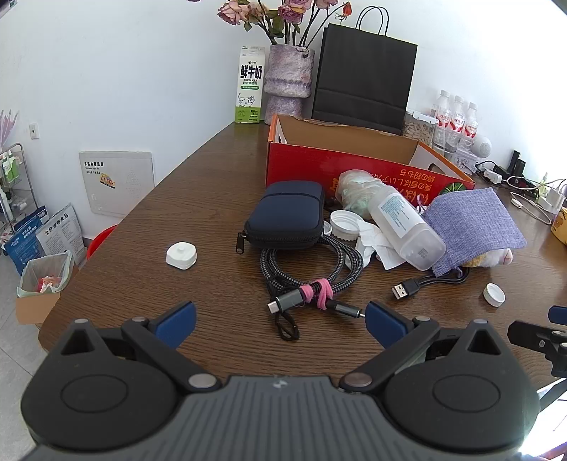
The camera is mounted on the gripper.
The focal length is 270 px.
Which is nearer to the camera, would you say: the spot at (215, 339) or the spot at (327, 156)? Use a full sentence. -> In the comparison between the spot at (215, 339) and the spot at (327, 156), the closer to the camera is the spot at (215, 339).
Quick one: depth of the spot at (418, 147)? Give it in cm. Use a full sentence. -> Measured from the camera, the spot at (418, 147) is 52.8 centimeters away.
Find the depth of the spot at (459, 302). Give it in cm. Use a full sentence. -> The z-distance from the camera to the spot at (459, 302) is 22.4 centimeters.
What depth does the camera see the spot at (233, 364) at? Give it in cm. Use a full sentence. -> From the lens, the spot at (233, 364) is about 16.0 centimeters away.
